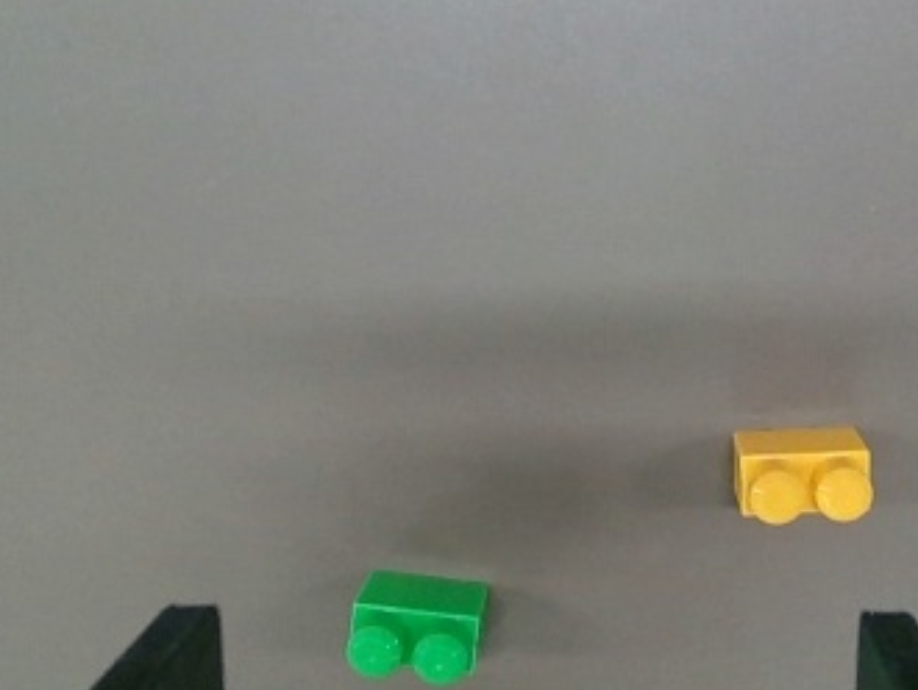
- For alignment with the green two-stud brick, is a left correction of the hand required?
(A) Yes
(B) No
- A
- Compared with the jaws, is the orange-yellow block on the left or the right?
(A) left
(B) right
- B
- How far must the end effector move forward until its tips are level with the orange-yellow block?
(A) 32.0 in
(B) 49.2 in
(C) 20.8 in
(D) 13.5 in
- D
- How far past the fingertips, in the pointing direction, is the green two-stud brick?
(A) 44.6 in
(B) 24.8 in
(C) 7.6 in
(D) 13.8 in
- D
